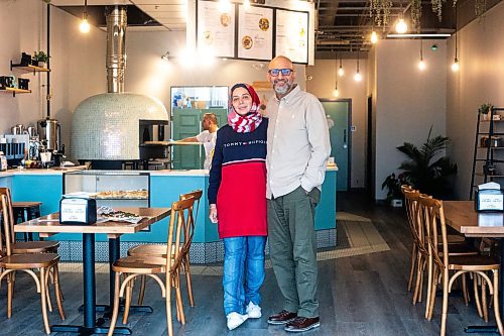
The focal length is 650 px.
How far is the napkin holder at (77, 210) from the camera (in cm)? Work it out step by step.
Edges: (59, 210), (96, 210)
Actual size ≈ 22.8 cm
Size in pixels = 96 − 59 = 37 px
Depth = focal length × actual size / size in pixels = 650 × 22.8 / 37 = 400.5 cm
